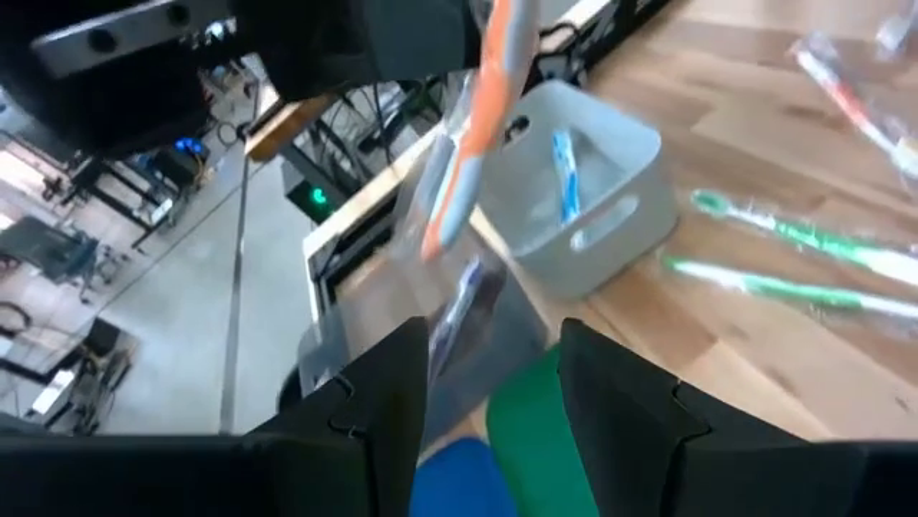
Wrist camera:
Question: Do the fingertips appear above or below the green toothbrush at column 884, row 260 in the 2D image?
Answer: below

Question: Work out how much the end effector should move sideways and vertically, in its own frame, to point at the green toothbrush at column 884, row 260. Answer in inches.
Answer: 9.7 right, 1.5 down

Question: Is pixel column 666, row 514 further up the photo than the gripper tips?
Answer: no

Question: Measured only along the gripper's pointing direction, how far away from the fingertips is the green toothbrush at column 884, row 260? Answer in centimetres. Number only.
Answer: 16.7

